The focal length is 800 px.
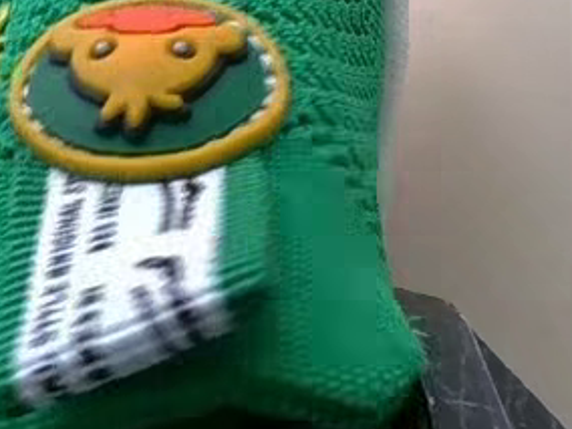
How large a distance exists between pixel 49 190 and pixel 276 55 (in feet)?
0.077

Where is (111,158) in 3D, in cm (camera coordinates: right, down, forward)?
(-1.5, -0.5, 6.9)

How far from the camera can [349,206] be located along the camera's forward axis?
0.069 m

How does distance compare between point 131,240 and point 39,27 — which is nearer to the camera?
point 131,240

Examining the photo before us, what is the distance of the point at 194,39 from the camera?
7.3 cm

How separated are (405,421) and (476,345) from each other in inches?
0.49

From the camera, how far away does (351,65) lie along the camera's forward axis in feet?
0.265

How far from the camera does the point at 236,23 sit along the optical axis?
7.5 centimetres

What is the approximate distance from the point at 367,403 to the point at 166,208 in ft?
0.071

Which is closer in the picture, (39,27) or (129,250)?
(129,250)

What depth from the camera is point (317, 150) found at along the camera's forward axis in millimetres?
69

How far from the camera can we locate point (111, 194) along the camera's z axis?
0.218 feet

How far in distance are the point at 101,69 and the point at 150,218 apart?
0.020 metres

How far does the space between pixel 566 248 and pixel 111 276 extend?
82 millimetres

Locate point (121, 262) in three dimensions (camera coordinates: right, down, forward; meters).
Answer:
(-0.012, 0.004, 0.058)

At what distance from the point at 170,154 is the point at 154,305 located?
0.016 m

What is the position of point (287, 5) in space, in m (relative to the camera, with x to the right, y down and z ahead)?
(0.000, -0.020, 0.078)

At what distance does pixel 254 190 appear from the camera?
0.063m

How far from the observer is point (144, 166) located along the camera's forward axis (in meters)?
0.067

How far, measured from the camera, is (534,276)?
0.118m
